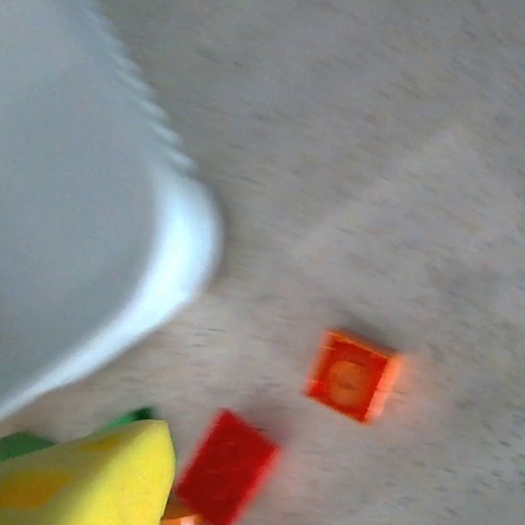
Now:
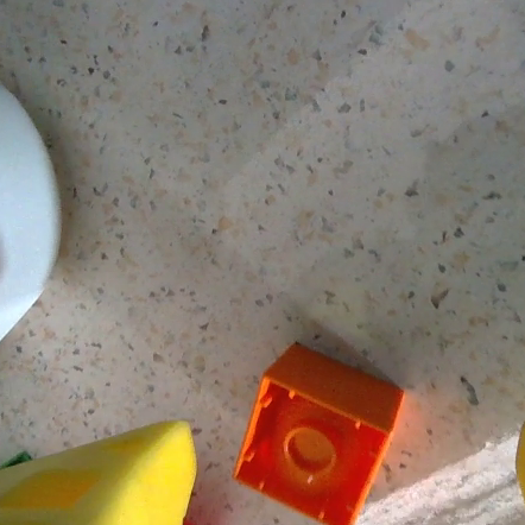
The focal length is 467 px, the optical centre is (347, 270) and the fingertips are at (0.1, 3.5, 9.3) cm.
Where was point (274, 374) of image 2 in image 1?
[333, 331]
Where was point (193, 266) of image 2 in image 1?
[286, 282]
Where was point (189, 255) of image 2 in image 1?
[285, 276]
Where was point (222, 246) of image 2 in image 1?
[305, 271]
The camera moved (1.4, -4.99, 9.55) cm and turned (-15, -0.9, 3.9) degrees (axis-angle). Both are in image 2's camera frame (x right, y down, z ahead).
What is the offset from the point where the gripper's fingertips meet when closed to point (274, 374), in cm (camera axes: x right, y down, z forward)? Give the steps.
Same point in image 1: (333, 331)
Lens distortion: small
Without the rotation = (333, 331) rotated by (15, 0.9, -3.9) degrees = (340, 209)
Parallax in y = 209 − 374 = -165 px
Pixels from centre = 209 − 270 = -61 px
Depth = (focal length × move down − pixels from centre × move ahead) ÷ parallax = (467 × (-4.99) − (-61) × 9.55) ÷ (-165) = (-2330.33 − (-582.55)) ÷ (-165) = -1747.78 ÷ (-165) = 10.6 cm
Right of the camera = (x − centre x) × depth ÷ focal length = (274 − 347) × 10.6 ÷ 467 = -1.7 cm
Down from the camera = (y − centre y) × depth ÷ focal length = (374 − 270) × 10.6 ÷ 467 = 2.4 cm
From the fingertips = (right, down, depth) − fingertips = (-1.7, 2.4, 10.6) − (0.1, 3.5, 9.3) = (-1.8, -1.1, 1.3) cm
Between the fingers? no
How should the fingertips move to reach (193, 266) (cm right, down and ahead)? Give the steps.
Same point in image 1: (286, 282)
Lens distortion: small
Without the rotation = (286, 282) rotated by (15, 0.9, -3.9) degrees = (289, 162)
Parallax in y = 162 − 266 = -104 px
Pixels from centre = 162 − 270 = -108 px
Depth = (focal length × move down − pixels from centre × move ahead) ÷ parallax = (467 × (-4.99) − (-108) × 9.55) ÷ (-104) = (-2330.33 − (-1031.4)) ÷ (-104) = -1298.93 ÷ (-104) = 12.5 cm
Right of the camera = (x − centre x) × depth ÷ focal length = (193 − 347) × 12.5 ÷ 467 = -4.1 cm
Down from the camera = (y − centre y) × depth ÷ focal length = (266 − 270) × 12.5 ÷ 467 = -0.1 cm
From the fingertips = (right, down, depth) − fingertips = (-4.1, -0.1, 12.5) − (0.1, 3.5, 9.3) = (-4.2, -3.6, 3.2) cm
Between the fingers? no
